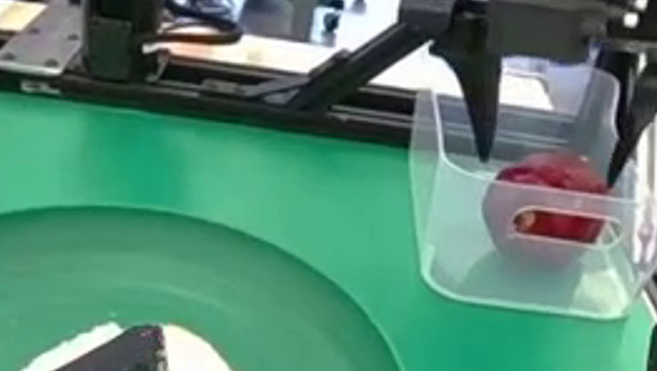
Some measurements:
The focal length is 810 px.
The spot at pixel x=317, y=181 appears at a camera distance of 547mm.
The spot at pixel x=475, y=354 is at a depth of 417mm.
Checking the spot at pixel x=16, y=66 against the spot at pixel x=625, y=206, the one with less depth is the spot at pixel x=625, y=206.
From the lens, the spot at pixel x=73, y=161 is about 522mm away.
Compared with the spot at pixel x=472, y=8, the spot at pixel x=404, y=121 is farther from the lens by 163mm.
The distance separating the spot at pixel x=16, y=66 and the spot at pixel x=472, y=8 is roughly 332mm.
